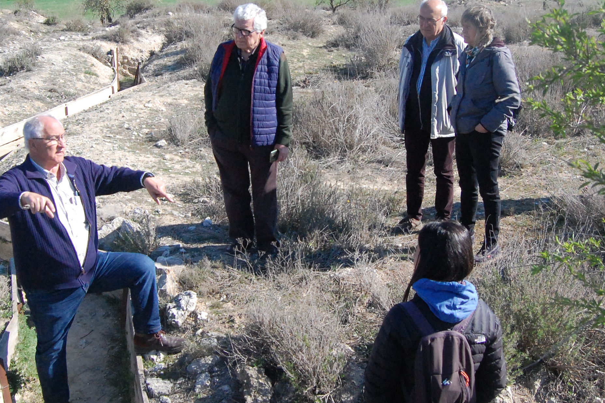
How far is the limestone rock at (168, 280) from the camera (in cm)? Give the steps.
Edge pixels: (169, 266), (169, 299)
Physical span: about 23.3 cm
Span in pixels = 299 - 266 = 33 px
Focal length: about 590 px
Distance = focal length * physical span / span in pixels = 590 * 23.3 / 33 = 416.6 cm
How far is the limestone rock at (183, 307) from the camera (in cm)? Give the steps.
Edge pixels: (194, 292), (167, 325)
Physical span: about 28.1 cm
Span in pixels = sqrt((194 - 167)^2 + (325 - 292)^2) = 43 px
Distance = focal length * physical span / span in pixels = 590 * 28.1 / 43 = 385.6 cm
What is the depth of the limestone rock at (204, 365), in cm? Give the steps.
Edge pixels: (186, 370), (219, 359)
Physical span: about 21.0 cm
Span in pixels = sqrt((219 - 186)^2 + (370 - 359)^2) = 35 px
Distance = focal length * physical span / span in pixels = 590 * 21.0 / 35 = 354.0 cm
